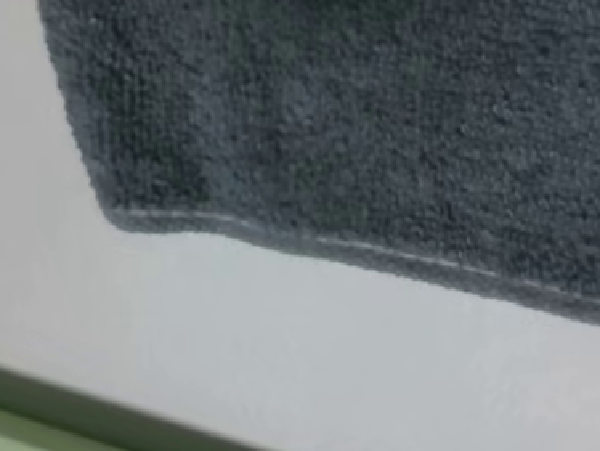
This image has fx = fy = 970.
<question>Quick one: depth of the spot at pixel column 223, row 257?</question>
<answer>22.8 cm</answer>
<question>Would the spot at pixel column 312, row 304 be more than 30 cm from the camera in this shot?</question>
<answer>no</answer>
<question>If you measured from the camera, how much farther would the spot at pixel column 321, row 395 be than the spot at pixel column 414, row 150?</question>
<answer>5.3 cm</answer>
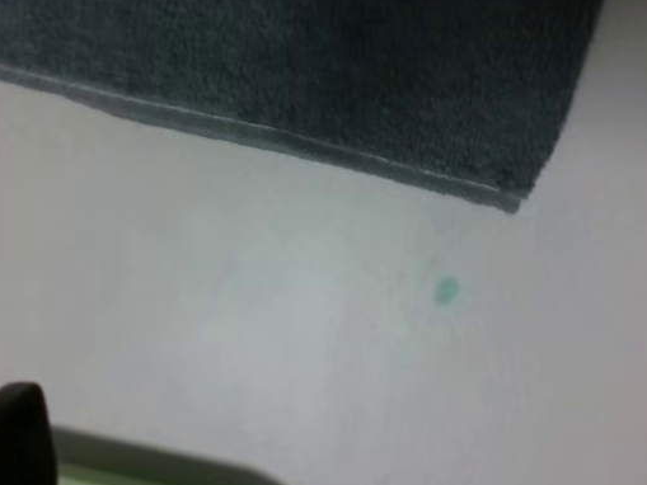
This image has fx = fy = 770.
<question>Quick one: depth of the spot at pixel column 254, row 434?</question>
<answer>25.7 cm</answer>
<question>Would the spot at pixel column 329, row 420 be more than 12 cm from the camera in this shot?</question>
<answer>yes</answer>
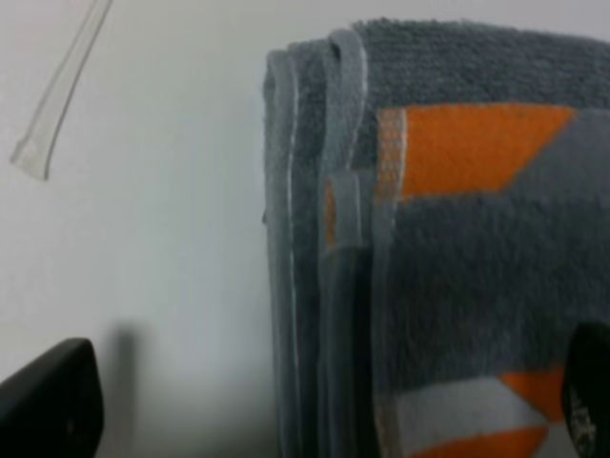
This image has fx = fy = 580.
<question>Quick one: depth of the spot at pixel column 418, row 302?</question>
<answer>13.5 cm</answer>
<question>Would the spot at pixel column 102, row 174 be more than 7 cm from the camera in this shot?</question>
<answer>yes</answer>
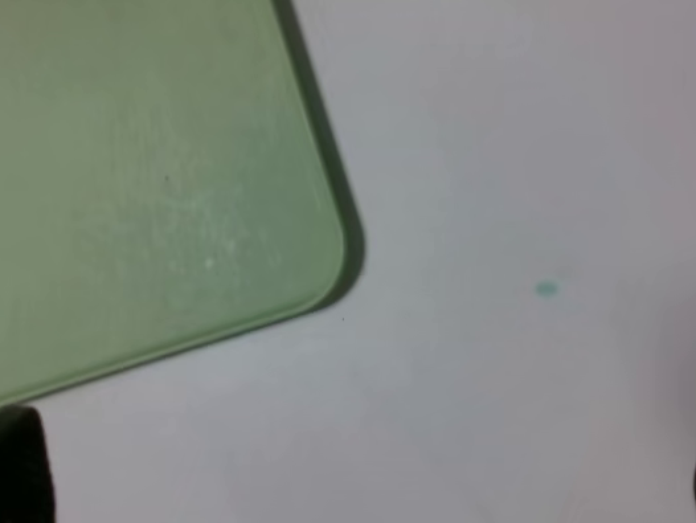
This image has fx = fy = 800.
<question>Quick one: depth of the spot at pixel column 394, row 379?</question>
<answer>39.2 cm</answer>
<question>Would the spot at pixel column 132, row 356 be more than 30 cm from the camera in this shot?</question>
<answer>yes</answer>
